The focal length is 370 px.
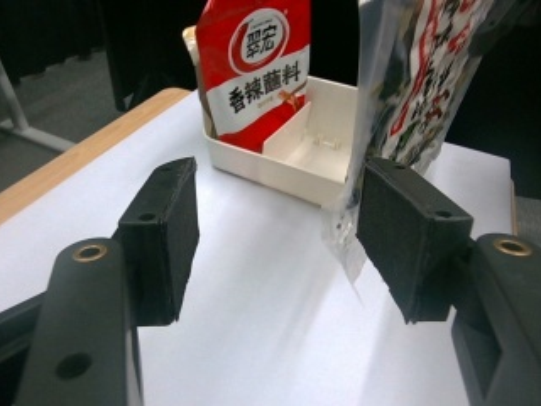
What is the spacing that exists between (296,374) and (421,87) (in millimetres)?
222

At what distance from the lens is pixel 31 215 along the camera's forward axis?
1.296 feet

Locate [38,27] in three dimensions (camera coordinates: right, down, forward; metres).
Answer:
(-1.382, -1.041, 2.113)

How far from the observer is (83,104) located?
196.2 centimetres

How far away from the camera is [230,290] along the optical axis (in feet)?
1.112

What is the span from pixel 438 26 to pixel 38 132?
1897mm

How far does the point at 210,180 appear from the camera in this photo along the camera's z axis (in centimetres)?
46.1

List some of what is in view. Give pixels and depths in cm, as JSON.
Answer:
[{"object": "bag", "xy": [406, 93], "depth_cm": 19.4}, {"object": "red pouch", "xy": [259, 68], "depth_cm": 41.7}]

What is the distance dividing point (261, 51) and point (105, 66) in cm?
233.3

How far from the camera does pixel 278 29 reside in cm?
40.6

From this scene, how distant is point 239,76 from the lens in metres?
0.403

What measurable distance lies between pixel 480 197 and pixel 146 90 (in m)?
1.424

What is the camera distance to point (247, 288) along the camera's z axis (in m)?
0.342

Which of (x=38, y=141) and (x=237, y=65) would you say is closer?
(x=237, y=65)

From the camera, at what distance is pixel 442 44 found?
0.657 ft

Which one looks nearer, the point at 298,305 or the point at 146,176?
the point at 298,305

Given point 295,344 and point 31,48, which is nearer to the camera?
point 295,344

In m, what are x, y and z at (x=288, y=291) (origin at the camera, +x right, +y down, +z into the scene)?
(0.016, 0.082, 0.342)
